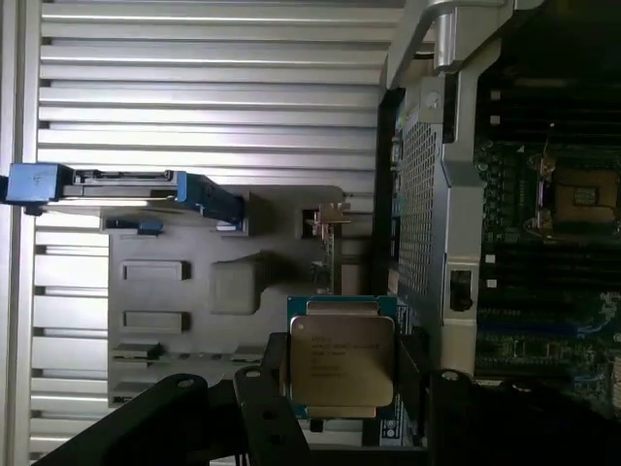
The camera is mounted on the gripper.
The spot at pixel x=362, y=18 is 0.0 cm above the table.
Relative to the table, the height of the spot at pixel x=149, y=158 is 0.0 cm.
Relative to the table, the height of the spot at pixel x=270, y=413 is 26.9 cm.
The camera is 35.3 cm above the table.
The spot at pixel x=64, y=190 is 15.5 cm above the table.
